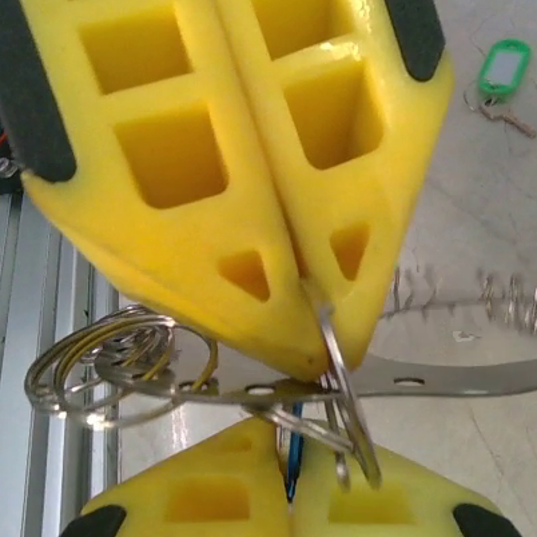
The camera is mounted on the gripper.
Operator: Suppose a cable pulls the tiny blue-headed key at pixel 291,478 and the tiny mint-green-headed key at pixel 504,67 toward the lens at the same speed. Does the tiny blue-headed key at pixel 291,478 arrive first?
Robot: yes
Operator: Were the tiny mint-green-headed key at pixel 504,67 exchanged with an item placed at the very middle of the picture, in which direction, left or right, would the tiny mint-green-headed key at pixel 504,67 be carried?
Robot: left
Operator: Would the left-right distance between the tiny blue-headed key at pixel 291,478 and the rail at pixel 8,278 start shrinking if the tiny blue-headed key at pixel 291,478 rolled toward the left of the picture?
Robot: yes
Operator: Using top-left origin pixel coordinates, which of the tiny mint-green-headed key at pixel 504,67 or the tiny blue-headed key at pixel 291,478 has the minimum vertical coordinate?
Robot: the tiny mint-green-headed key
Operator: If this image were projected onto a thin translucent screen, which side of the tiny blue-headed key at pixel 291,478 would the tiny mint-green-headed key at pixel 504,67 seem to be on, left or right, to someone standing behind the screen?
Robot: left
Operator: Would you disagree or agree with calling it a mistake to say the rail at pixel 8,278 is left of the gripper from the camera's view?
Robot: disagree
